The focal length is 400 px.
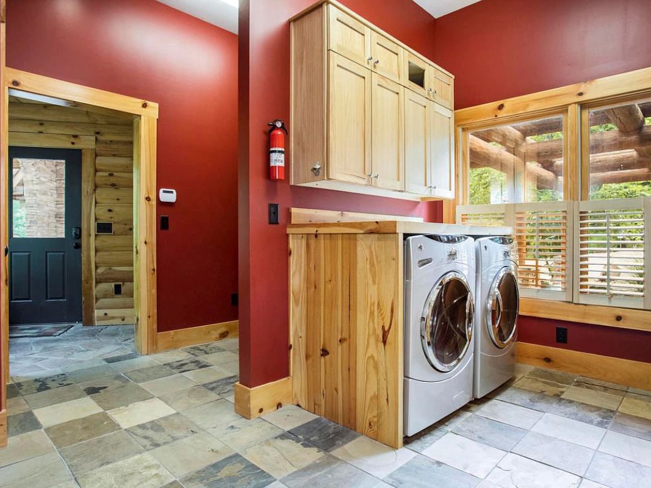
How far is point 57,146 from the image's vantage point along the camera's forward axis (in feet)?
14.1

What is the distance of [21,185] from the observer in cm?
438

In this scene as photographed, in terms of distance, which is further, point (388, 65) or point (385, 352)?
point (388, 65)

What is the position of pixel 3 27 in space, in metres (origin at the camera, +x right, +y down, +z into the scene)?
(-1.51, -1.01, 1.86)

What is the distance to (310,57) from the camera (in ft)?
7.17

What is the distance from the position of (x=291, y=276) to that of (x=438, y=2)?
8.90ft

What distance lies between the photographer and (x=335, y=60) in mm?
2130

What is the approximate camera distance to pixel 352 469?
1.60 metres

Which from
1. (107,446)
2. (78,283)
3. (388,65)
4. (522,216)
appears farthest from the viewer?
(78,283)

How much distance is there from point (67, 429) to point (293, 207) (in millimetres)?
1584

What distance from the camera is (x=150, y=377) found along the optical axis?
2.67 meters

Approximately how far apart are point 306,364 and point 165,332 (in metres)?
1.63

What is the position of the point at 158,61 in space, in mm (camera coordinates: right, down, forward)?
(-1360, -1492, 3242)

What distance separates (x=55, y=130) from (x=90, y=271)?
1.56 meters

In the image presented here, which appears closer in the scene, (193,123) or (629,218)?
(629,218)

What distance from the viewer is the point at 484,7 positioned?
323cm

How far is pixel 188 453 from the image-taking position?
1.72 metres

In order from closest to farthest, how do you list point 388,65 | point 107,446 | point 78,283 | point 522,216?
1. point 107,446
2. point 388,65
3. point 522,216
4. point 78,283

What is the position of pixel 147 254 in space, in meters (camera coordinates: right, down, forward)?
(-1.43, 0.09, 3.19)

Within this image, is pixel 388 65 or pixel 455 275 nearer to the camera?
pixel 455 275

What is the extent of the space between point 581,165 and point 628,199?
380 mm

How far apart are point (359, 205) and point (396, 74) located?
2.91ft

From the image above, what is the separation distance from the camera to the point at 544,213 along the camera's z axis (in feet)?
9.52
